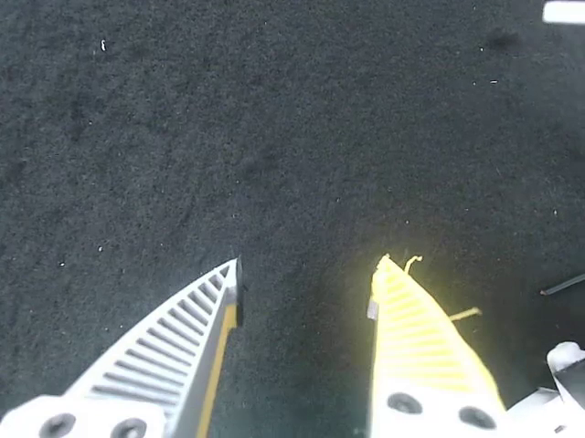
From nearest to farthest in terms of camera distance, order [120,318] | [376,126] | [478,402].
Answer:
[478,402], [120,318], [376,126]

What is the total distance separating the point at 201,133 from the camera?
0.223 metres

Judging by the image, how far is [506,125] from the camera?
0.805ft

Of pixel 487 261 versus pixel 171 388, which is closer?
pixel 171 388

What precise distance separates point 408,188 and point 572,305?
96mm

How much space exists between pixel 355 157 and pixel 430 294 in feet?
0.265

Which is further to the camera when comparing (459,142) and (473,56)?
(473,56)

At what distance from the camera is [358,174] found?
8.73 inches

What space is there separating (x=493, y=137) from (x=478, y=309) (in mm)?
104

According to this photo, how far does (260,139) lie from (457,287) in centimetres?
12.5

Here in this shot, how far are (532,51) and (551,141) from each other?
71 millimetres

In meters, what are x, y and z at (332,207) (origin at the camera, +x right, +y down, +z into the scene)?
(0.026, -0.003, 0.212)

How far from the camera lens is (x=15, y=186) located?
202 mm

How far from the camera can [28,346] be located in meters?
0.172

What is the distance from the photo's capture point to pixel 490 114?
248mm

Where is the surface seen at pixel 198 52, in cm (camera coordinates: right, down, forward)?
(-4.9, -9.5, 24.7)

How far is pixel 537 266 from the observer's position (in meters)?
0.209

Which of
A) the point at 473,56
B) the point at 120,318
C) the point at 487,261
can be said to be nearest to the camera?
the point at 120,318

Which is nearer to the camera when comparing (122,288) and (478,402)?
(478,402)

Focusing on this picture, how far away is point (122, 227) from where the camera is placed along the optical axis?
7.78 inches

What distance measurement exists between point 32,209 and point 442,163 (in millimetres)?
211

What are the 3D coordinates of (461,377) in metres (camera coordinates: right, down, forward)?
(0.036, 0.033, 0.083)

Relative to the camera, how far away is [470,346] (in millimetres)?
189
